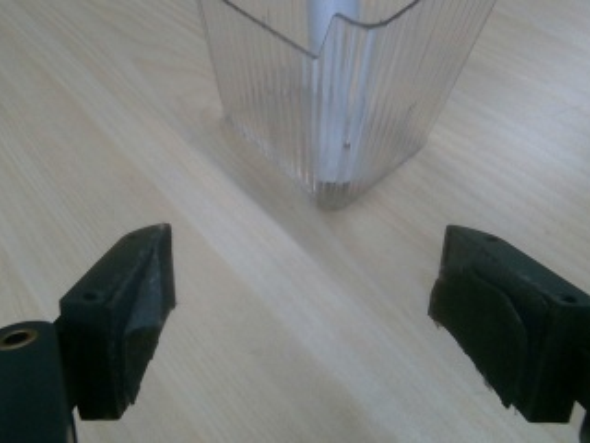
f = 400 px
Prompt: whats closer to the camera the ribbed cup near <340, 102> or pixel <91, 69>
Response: The ribbed cup near <340, 102> is closer.

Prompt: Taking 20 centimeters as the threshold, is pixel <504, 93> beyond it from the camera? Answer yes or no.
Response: yes

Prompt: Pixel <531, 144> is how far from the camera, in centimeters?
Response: It's roughly 24.2 centimeters from the lens.

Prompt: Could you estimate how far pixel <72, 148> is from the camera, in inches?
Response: It's 9.2 inches away.

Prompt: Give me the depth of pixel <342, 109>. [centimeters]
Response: Estimated at 15.3 centimeters.

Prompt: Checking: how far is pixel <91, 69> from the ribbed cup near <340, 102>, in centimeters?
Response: Somewhere around 21.0 centimeters.

